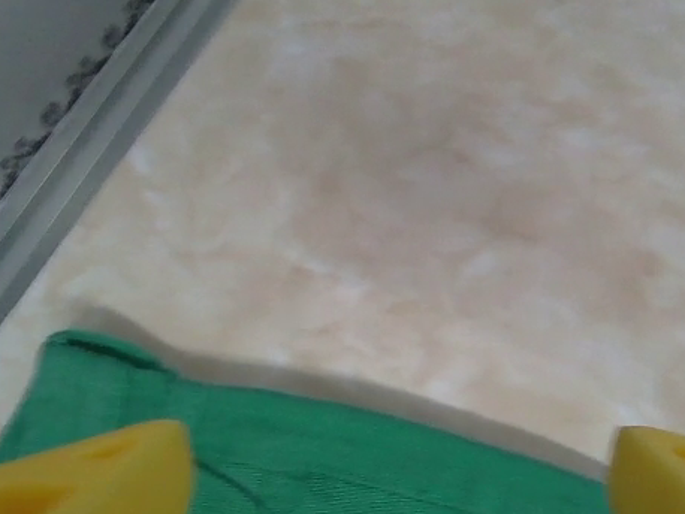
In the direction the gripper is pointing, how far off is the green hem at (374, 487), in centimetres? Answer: 8.9 centimetres
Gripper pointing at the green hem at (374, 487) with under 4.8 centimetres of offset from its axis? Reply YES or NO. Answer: NO
